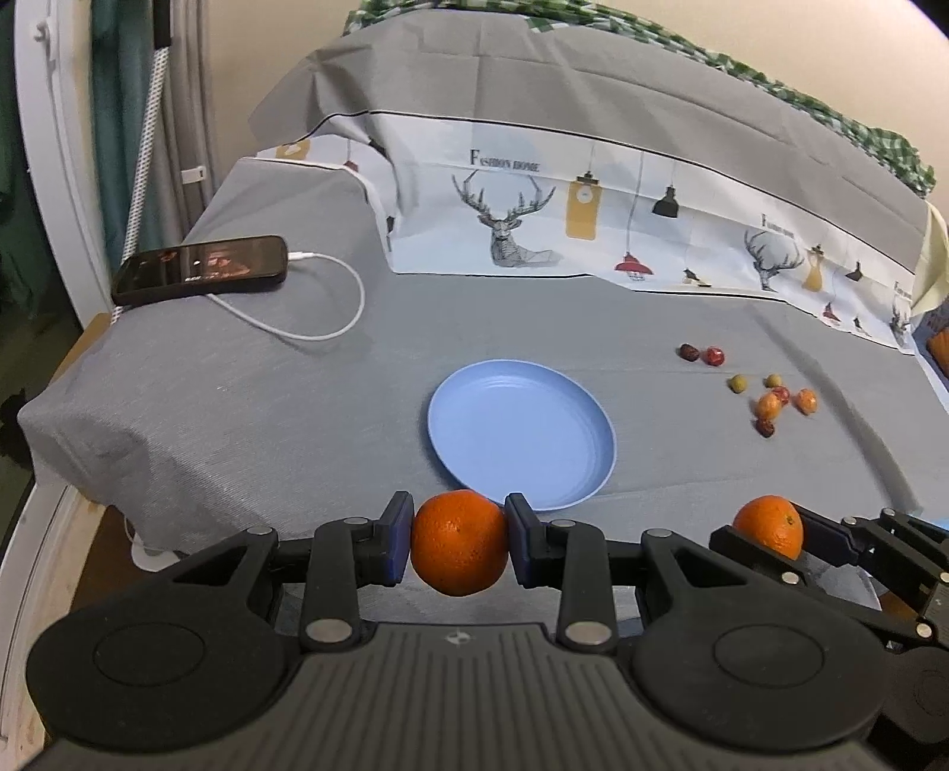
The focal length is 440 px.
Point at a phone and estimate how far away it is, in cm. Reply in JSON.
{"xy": [252, 263], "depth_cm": 33.4}
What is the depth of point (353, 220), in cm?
50.1
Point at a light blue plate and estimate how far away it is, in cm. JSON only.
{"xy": [509, 426], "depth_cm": 46.6}
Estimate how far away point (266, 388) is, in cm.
29.7
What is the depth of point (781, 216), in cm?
70.7
